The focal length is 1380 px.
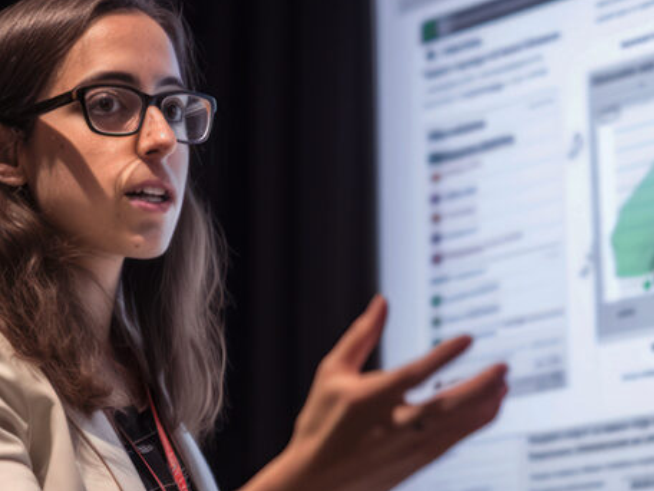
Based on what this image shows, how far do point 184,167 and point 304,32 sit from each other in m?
1.83

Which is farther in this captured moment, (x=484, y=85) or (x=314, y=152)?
(x=314, y=152)

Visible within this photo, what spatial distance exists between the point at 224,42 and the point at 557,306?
1.39 meters

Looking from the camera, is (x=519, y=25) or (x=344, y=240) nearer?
(x=519, y=25)

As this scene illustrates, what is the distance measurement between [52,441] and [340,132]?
6.49ft

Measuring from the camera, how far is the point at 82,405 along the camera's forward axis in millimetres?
1409

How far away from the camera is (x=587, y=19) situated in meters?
2.52

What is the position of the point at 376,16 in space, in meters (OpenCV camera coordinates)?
(0.11, -0.49, 2.94)

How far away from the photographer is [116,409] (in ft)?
5.12

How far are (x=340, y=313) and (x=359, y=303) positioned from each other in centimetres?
6

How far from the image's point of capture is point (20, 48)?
1.57 metres

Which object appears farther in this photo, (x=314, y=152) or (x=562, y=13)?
(x=314, y=152)

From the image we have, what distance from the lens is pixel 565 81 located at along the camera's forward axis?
8.26 feet

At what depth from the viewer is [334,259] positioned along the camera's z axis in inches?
125

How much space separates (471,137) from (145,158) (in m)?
1.26

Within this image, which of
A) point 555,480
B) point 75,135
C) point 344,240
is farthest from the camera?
point 344,240

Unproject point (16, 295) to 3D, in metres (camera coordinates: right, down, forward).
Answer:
(-0.32, 0.05, 1.46)

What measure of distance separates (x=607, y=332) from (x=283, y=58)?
1351 mm

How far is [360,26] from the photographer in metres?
3.21

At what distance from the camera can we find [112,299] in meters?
1.61

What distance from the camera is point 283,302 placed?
3.30 metres

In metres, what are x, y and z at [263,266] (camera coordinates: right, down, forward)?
(-0.15, 0.05, 3.32)

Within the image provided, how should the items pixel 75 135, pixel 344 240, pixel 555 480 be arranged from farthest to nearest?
pixel 344 240, pixel 555 480, pixel 75 135
